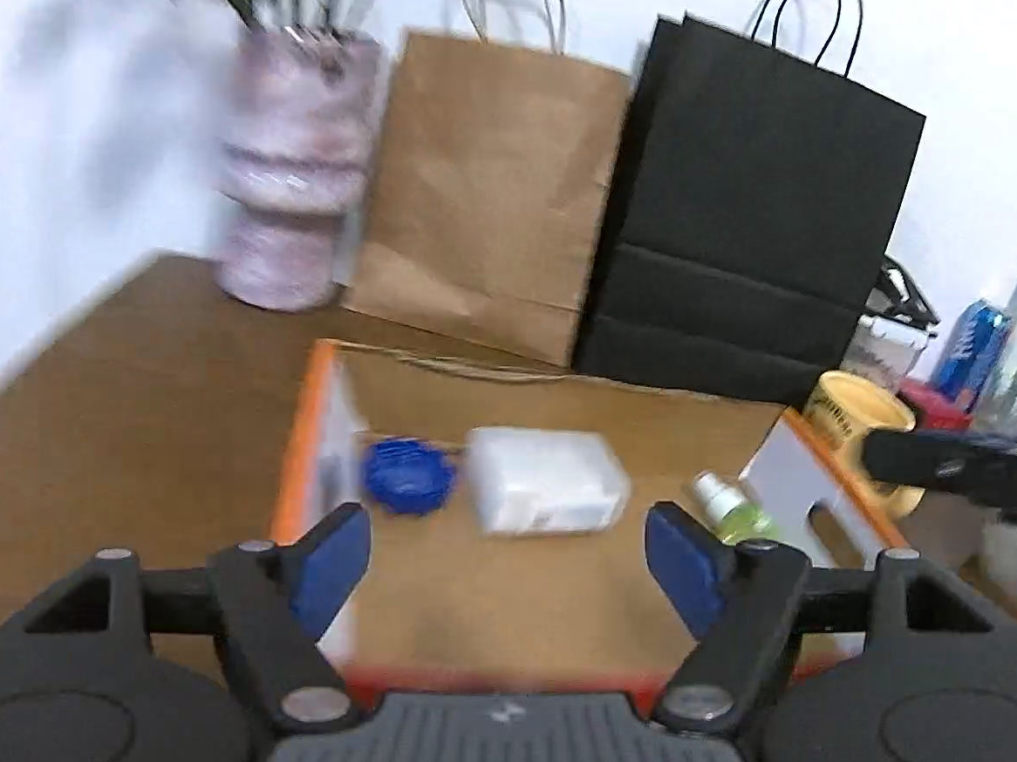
[request] In the camera view, does sliding the small green spray bottle seen at (732, 513) toward the blue lid mean moving it left or right?
[reply] left
[request] Suppose the picture is mirrored top-to-bottom. Is the blue lid then to the left or right of the small green spray bottle seen at (732, 513)?
[reply] left
